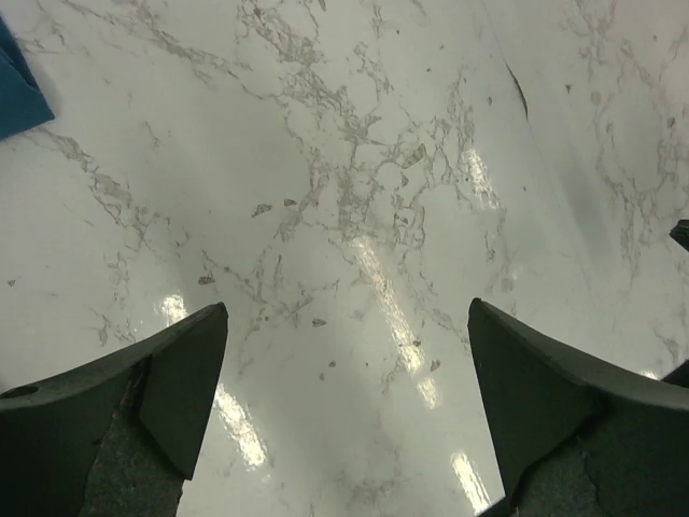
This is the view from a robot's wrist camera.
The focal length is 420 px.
Estimate depth: the spot at pixel <486, 432>. Answer: approx. 35.8 cm
Work out how far the spot at pixel <497, 31> is from the camera's viewpoint. Answer: approx. 35.2 cm
what's the real distance the spot at pixel <92, 406> to the spot at pixel <46, 210> Answer: approx. 24.5 cm
The spot at pixel <45, 221> is how far from the spot at pixel <382, 111>? Answer: approx. 24.1 cm
So which is further, the spot at pixel <92, 406> or the spot at pixel <45, 221>? Answer: the spot at pixel <45, 221>
